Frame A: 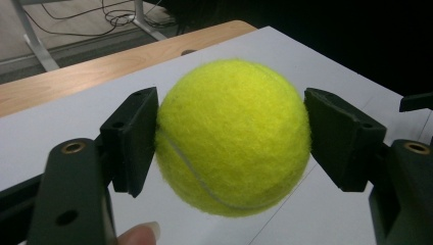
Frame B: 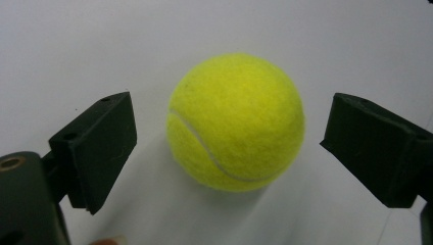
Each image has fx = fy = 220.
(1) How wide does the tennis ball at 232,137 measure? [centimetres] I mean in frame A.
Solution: 6.8
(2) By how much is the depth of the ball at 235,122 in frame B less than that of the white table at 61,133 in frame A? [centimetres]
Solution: 18.2
